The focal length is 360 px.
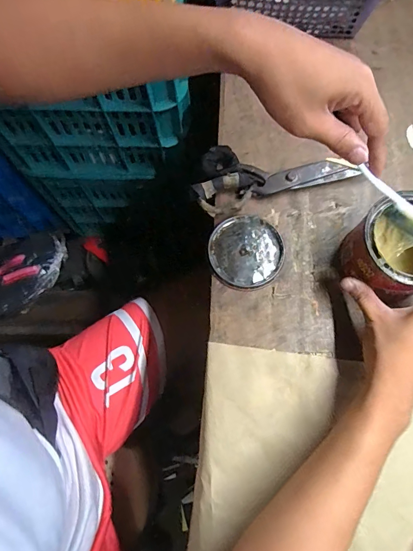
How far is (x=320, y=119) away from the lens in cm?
28.3

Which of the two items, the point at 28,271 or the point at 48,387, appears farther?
the point at 28,271

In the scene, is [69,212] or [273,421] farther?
[69,212]

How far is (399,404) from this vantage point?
322 mm

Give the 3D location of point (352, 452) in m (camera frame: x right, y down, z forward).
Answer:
(0.131, 0.159, 0.310)

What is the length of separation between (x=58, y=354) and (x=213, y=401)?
0.293m

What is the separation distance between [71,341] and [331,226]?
432 mm

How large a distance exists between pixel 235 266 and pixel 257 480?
236 mm

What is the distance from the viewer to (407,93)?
50.7 cm

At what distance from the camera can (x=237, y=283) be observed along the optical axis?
1.428 ft

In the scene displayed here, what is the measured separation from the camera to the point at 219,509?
0.354 m

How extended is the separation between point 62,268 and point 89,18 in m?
0.748

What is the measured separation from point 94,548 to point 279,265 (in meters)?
0.450

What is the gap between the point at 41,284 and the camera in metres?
0.894

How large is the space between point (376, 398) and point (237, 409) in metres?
0.147

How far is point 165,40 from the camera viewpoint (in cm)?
28.0

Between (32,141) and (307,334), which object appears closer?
(307,334)

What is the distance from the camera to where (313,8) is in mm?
478

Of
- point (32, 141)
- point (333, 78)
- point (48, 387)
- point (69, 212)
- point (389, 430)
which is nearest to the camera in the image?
point (333, 78)

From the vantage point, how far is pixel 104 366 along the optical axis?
0.557m

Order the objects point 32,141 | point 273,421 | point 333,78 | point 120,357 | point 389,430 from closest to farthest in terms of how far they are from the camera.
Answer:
1. point 333,78
2. point 389,430
3. point 273,421
4. point 120,357
5. point 32,141

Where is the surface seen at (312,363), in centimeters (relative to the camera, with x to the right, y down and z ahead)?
(12.2, 10.2, 40.6)

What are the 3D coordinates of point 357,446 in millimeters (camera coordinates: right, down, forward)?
(135, 154, 310)
